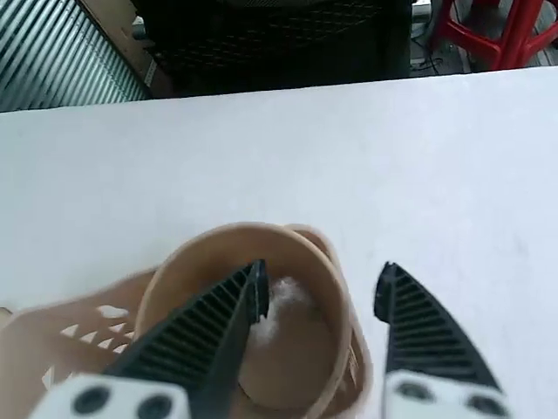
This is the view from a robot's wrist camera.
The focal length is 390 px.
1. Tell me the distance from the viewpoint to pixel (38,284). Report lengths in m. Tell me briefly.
About 0.349 meters.
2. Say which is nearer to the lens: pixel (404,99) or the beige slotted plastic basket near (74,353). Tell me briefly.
The nearer one is the beige slotted plastic basket near (74,353).
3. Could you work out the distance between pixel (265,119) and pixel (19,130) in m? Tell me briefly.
Somewhere around 0.279 meters.
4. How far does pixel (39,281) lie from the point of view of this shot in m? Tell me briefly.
Looks like 0.350 meters.
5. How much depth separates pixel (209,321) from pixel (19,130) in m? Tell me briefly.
Pixel (19,130) sits 0.335 meters further back.
